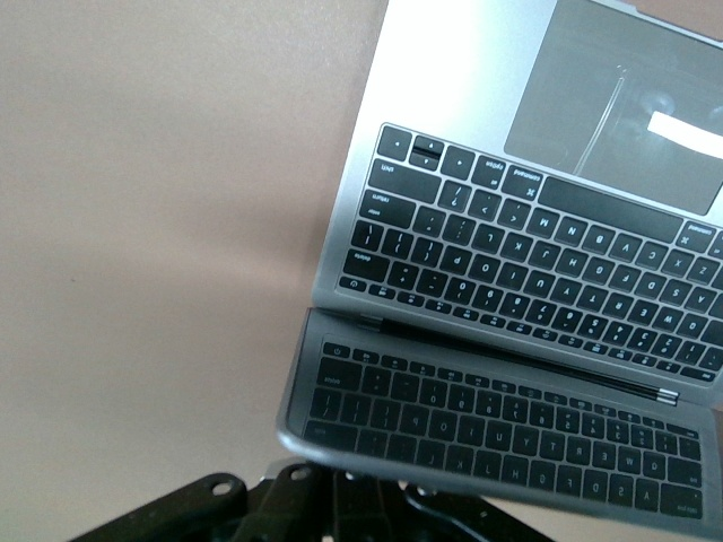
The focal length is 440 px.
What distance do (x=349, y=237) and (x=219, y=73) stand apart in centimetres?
11.5

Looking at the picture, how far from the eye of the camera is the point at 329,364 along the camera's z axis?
24.9 centimetres

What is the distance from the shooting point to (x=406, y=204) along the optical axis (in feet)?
0.848

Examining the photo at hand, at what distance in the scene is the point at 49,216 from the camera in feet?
0.854

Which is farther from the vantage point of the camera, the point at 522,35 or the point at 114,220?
the point at 114,220

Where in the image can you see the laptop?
[507, 294]

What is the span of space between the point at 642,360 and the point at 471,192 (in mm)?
171

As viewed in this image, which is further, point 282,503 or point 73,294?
point 73,294

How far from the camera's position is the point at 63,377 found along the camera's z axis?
29.5cm

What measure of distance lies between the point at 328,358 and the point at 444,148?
13.8cm

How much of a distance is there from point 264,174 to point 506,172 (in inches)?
5.55

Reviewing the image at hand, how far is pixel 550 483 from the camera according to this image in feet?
0.790

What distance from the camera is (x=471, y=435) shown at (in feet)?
0.798

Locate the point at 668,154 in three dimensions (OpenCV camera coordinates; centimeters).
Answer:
(17.8, -7.1, 25.4)

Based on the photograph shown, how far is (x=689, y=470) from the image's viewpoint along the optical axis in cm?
26.8

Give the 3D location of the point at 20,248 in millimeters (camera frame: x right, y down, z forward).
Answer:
(-211, -17, 266)

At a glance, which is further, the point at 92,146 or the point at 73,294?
the point at 73,294

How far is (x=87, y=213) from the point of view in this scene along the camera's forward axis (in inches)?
10.26
